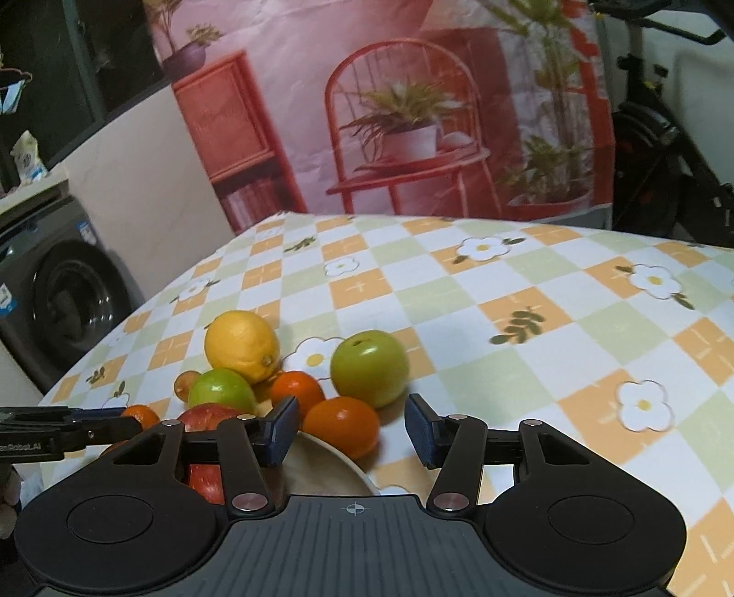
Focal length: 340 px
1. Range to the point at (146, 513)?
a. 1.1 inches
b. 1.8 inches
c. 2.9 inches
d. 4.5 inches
b
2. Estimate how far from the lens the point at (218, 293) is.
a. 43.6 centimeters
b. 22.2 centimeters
a
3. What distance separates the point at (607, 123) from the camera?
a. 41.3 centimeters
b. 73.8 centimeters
b
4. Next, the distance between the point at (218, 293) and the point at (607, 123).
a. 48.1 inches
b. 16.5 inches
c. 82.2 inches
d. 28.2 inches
a
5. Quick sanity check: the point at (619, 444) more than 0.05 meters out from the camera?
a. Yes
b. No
a
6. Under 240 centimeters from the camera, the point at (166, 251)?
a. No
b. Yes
b
